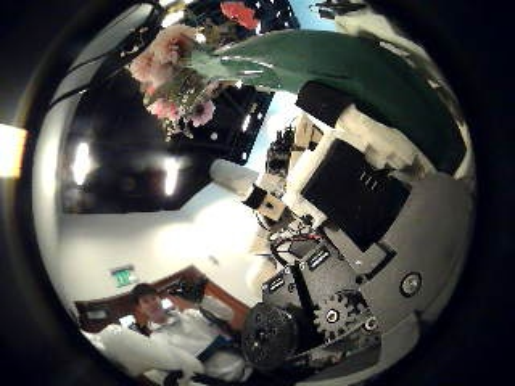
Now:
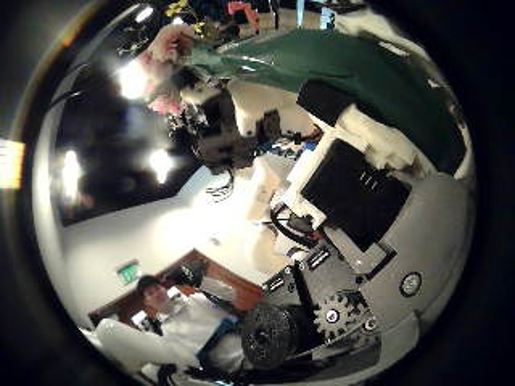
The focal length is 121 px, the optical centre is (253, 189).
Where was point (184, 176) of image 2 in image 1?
[188, 191]
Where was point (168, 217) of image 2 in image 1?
[170, 229]
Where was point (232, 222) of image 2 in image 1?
[233, 243]
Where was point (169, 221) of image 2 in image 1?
[171, 233]
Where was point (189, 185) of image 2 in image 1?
[193, 202]
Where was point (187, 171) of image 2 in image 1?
[191, 186]
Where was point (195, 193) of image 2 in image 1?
[199, 210]
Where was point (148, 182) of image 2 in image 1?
[155, 191]
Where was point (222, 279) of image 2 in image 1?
[219, 299]
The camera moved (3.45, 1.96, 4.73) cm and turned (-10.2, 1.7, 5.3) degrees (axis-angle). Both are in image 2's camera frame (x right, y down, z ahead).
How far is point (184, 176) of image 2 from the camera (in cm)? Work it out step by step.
In image 1: (188, 191)
Lens distortion: too large to triangulate
Depth ≈ 308.5 cm
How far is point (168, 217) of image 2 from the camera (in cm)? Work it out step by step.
In image 1: (170, 229)
Lens distortion: too large to triangulate
Depth ≈ 192.8 cm
